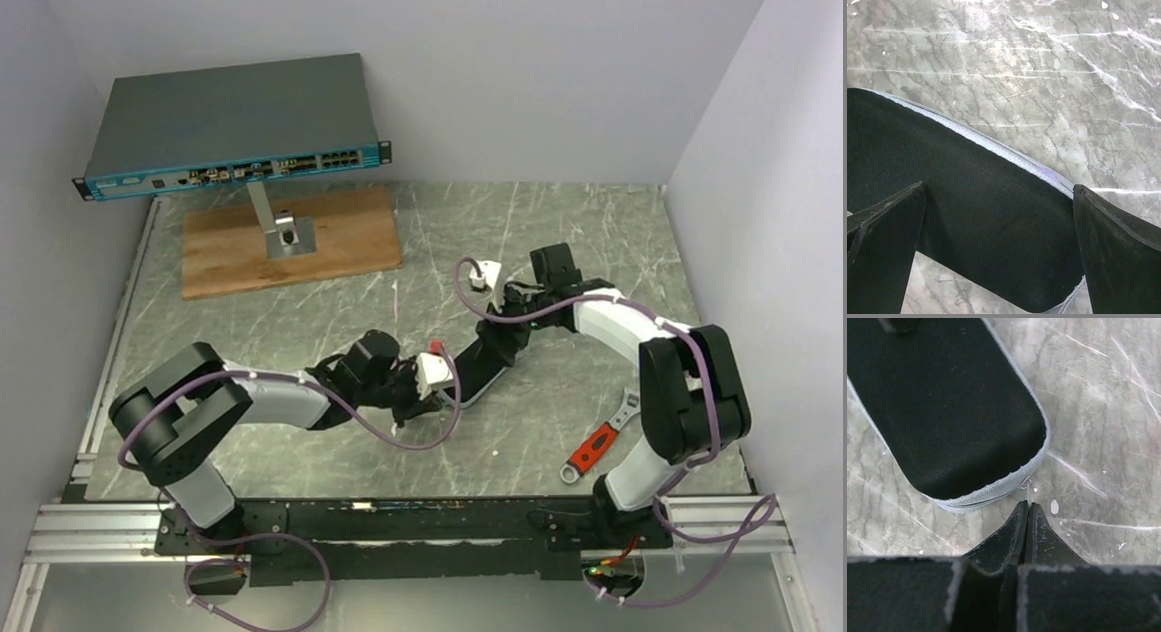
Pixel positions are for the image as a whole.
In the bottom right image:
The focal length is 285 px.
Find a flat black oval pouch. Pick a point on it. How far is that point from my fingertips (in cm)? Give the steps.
Where the fingertips would meet: pixel (1031, 509), depth ≈ 14.9 cm
Flat black oval pouch: pixel (942, 408), depth ≈ 12.5 cm
Ahead = object depth - fingertip depth = 12.5 - 14.9 = -2.4 cm
Right of the fingertips ≈ -3.8 cm
Down from the fingertips ≈ -4.7 cm
Distance = sqrt(ahead^2 + right^2 + down^2) = sqrt((-2.4)^2 + (-3.8)^2 + (-4.7)^2) = 6.5 cm
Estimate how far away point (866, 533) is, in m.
0.164
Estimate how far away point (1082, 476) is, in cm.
17.6
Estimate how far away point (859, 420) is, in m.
0.174
